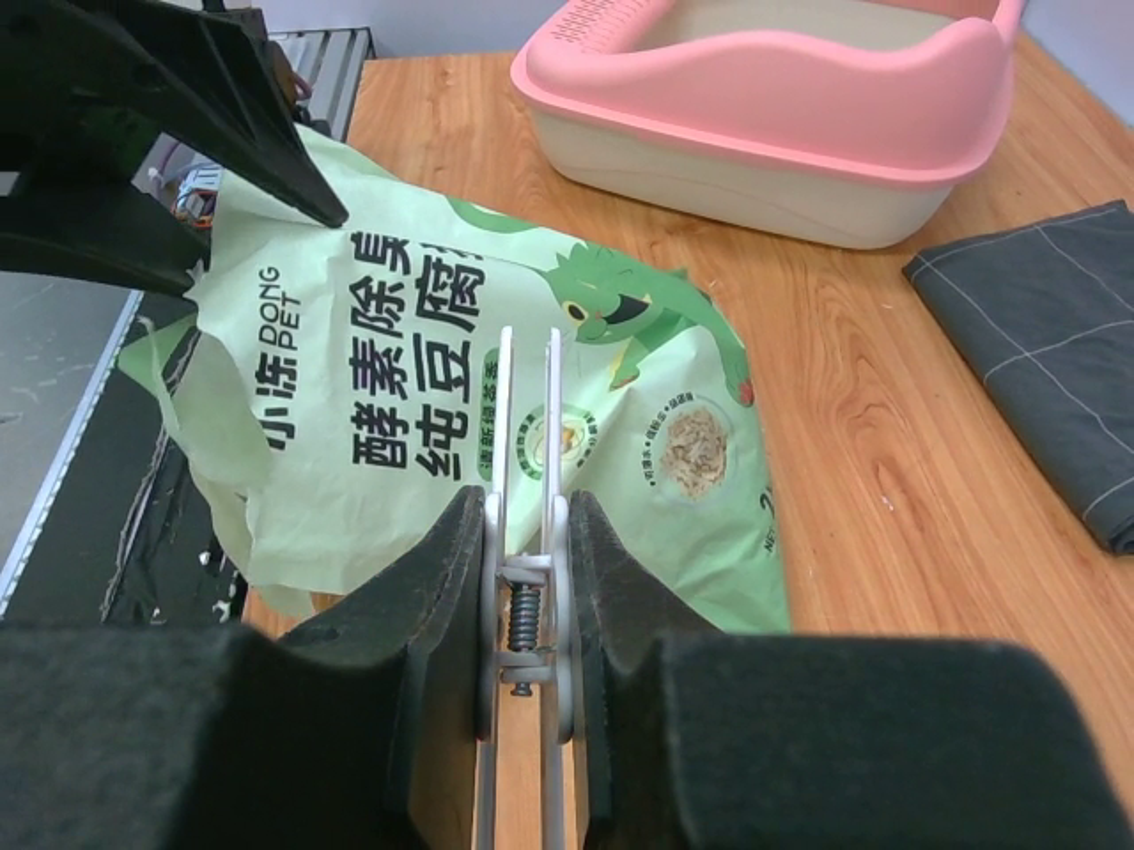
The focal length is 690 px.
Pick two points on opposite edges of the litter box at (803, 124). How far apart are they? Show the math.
Real span ≈ 32.8 cm
Edge pixels: (535, 124), (1003, 124)
Span in the image = 1003 − 535 = 468 px
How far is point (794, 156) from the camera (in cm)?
45.1
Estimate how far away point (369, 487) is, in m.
0.242
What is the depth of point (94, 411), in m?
0.434
